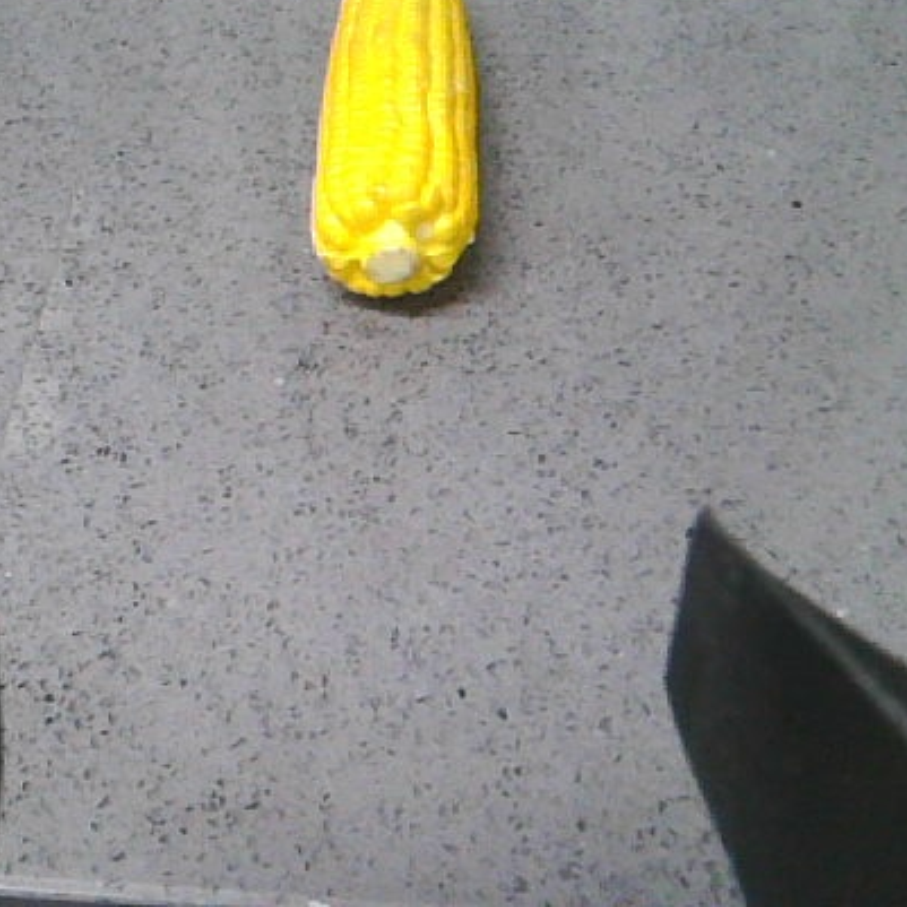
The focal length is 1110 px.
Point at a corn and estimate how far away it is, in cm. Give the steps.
Position in the image: (394, 193)
Endpoints: (322, 106), (476, 106)
Size in pixels = 476 − 322 = 154 px
Physical size ≈ 4.7 cm
Depth = focal length × physical size / size in pixels = 1110 × 4.7 / 154 = 33.9 cm
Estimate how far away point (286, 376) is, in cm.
32.8
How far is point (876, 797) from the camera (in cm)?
7.7
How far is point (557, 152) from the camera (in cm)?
38.5
